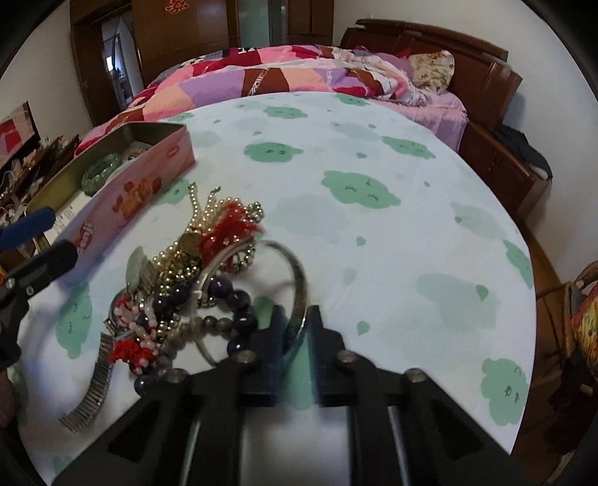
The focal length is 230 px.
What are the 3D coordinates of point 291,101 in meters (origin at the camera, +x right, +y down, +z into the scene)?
(-0.001, -0.261, 0.325)

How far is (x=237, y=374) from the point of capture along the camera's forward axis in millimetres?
68

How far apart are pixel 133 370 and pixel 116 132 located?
1.048 feet

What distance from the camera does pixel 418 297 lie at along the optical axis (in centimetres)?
12.9

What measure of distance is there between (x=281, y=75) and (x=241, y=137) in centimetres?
73.3

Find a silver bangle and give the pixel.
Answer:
[295, 273]

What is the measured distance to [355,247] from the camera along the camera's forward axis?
0.155 metres

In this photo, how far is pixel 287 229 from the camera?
0.167 meters

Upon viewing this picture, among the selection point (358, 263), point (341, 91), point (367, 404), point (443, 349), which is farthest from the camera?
point (341, 91)

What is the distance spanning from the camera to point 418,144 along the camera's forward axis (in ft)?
0.795

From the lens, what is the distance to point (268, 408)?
9.6 cm

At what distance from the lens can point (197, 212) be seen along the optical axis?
6.94 inches

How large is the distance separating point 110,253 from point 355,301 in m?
0.203

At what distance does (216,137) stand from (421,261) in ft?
0.910

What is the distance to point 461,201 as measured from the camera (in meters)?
0.180

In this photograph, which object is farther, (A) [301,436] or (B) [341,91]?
(B) [341,91]

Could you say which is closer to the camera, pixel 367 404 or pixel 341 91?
pixel 367 404

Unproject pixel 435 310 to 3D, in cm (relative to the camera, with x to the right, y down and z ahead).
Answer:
(9.1, 3.5, 12.2)
